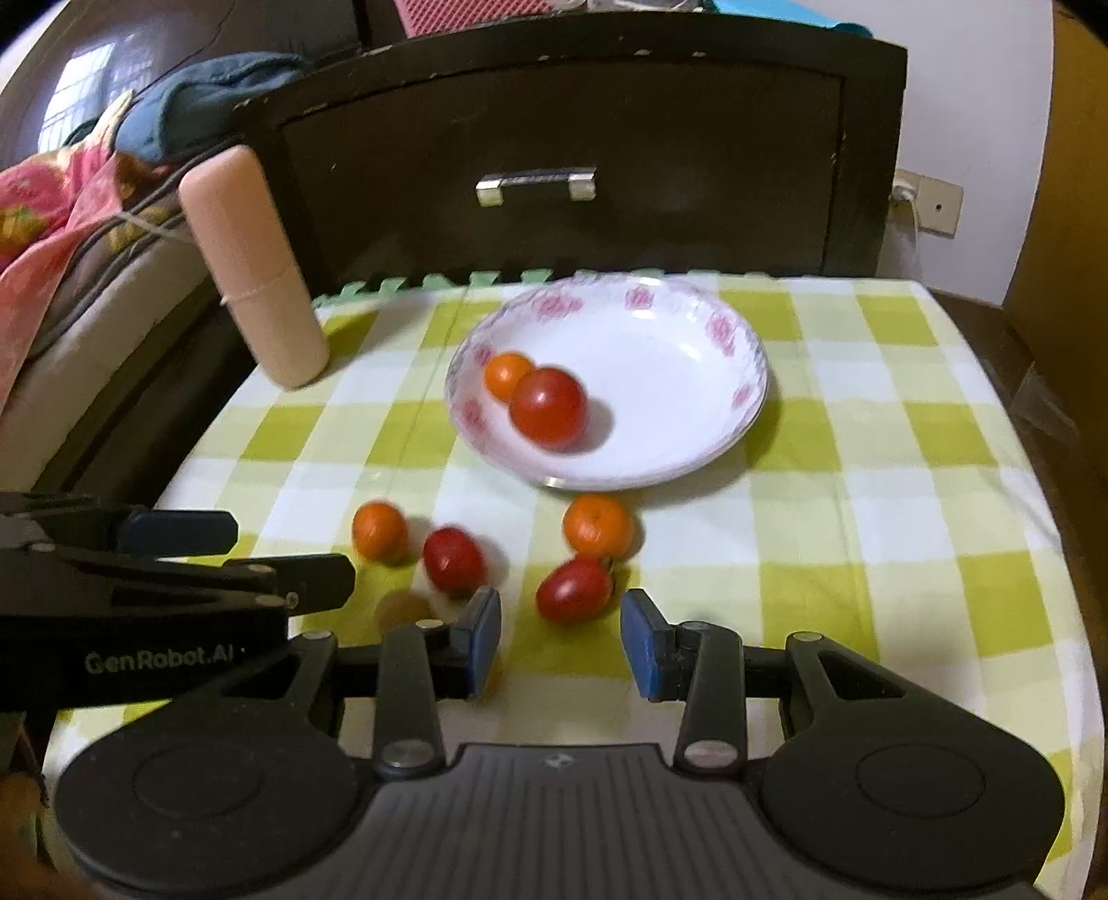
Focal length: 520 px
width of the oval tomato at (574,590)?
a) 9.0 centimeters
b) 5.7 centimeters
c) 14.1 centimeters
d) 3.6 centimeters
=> d)
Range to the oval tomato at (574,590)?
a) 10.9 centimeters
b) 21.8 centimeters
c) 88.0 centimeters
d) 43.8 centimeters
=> b)
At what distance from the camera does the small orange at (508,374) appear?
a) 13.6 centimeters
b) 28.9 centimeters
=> b)
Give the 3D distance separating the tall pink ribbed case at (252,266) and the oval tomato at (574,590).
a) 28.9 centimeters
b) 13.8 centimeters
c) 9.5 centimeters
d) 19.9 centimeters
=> a)
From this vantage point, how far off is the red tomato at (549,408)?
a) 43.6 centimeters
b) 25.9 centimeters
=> b)
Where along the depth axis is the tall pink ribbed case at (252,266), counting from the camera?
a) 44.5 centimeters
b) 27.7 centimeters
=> b)
